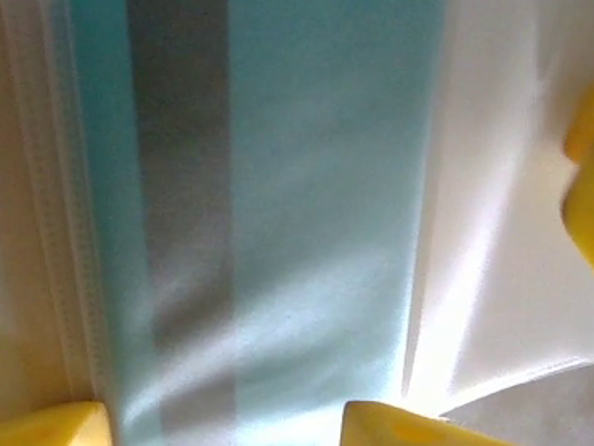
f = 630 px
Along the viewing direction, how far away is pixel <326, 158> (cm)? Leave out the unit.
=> 9.3
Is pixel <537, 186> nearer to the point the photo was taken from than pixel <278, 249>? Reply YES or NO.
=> NO
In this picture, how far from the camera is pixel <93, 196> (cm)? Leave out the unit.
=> 7.5
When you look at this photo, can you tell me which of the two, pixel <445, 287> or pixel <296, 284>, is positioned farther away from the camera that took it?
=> pixel <445, 287>
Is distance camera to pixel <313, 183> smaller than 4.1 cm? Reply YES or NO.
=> NO
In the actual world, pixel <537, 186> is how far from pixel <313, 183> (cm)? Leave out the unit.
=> 6.4
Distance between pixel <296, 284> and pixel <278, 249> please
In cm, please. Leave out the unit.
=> 0.8
